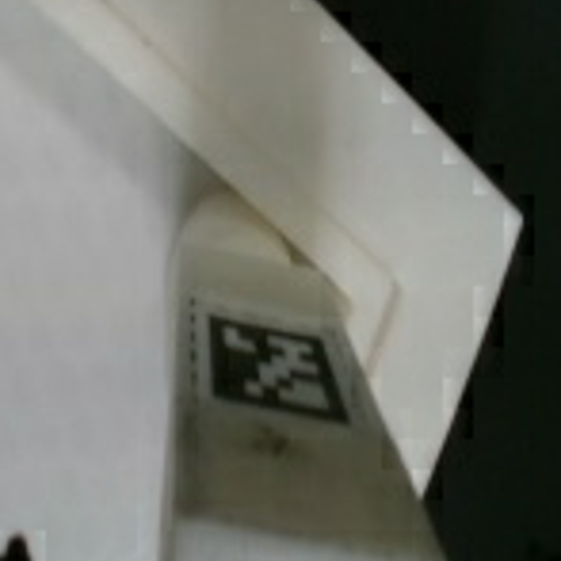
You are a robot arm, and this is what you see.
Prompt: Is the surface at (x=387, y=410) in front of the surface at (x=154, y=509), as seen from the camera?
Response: Yes

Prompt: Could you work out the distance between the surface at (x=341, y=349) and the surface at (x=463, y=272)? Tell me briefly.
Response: ~4.4 cm

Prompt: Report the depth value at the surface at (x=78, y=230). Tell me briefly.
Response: Maybe 15.1 cm.

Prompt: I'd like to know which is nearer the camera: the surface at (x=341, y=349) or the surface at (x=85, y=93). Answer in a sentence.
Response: The surface at (x=341, y=349) sits closer.

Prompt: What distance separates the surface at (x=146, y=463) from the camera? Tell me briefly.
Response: Estimated at 16.4 cm.

